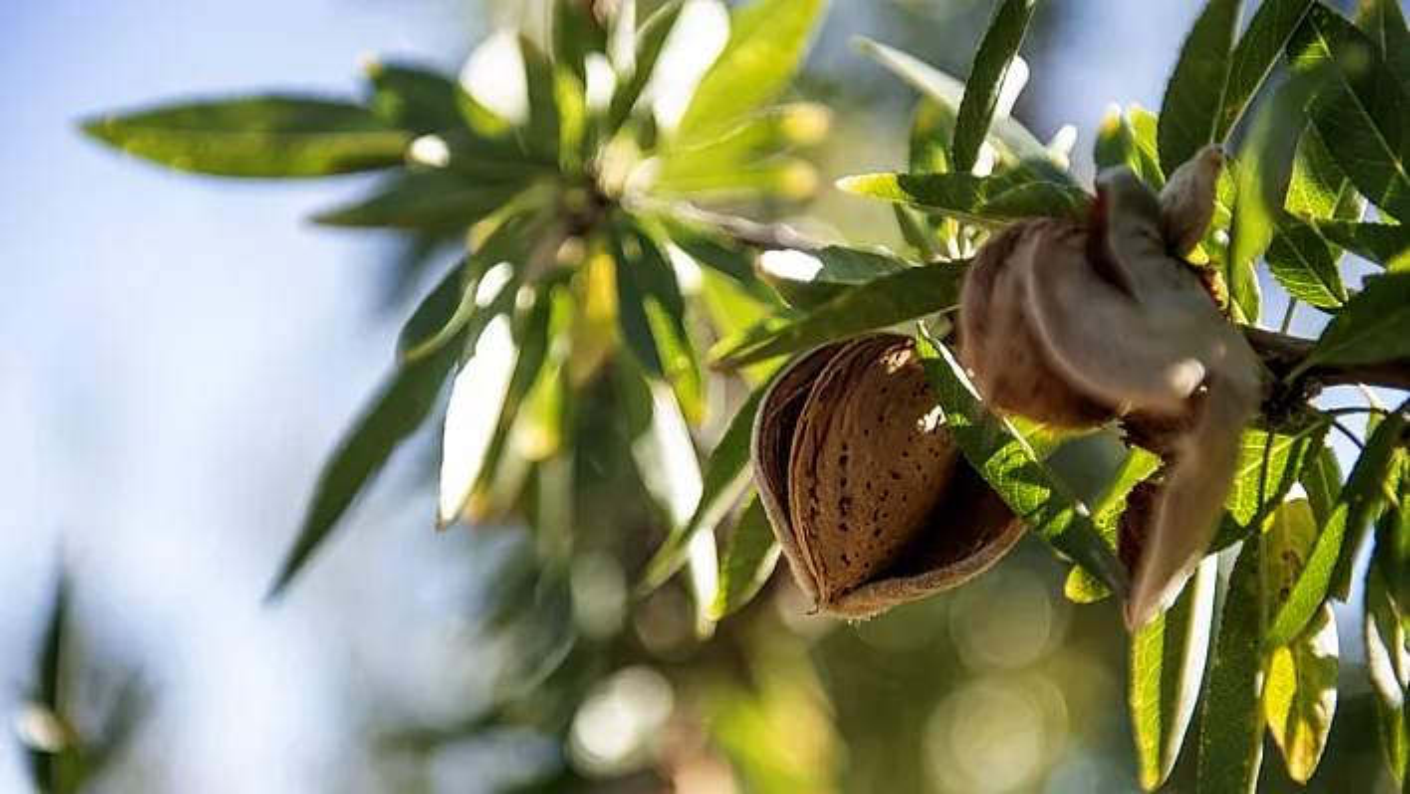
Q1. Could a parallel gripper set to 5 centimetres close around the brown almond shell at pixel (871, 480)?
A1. yes

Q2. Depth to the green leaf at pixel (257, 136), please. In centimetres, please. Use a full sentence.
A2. Relative to the camera, the green leaf at pixel (257, 136) sits at a depth of 35.1 centimetres.

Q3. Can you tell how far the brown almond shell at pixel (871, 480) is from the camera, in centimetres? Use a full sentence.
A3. Looking through the camera, the brown almond shell at pixel (871, 480) is about 25.2 centimetres away.

